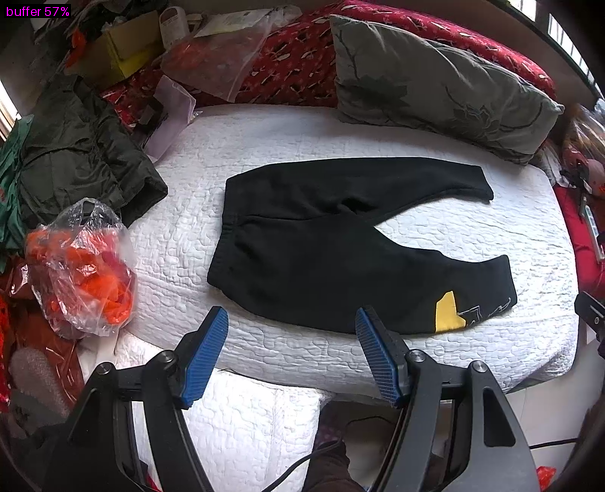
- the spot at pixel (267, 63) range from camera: 37.5 cm
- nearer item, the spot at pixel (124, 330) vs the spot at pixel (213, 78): The spot at pixel (124, 330)
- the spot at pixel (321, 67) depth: 37.9 cm
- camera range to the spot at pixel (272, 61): 37.1 cm
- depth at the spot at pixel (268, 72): 39.5 cm
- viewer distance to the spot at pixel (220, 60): 35.4 cm
